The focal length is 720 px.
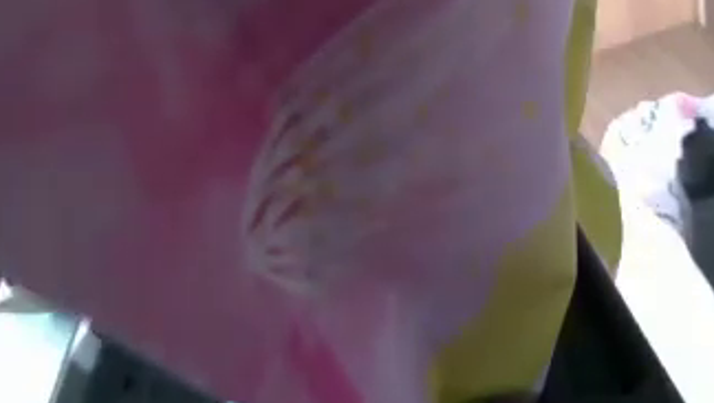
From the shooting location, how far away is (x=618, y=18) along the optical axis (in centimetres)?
85.0

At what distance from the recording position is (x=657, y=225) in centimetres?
42.5

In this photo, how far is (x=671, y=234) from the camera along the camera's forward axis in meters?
0.430

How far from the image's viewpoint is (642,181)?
540mm
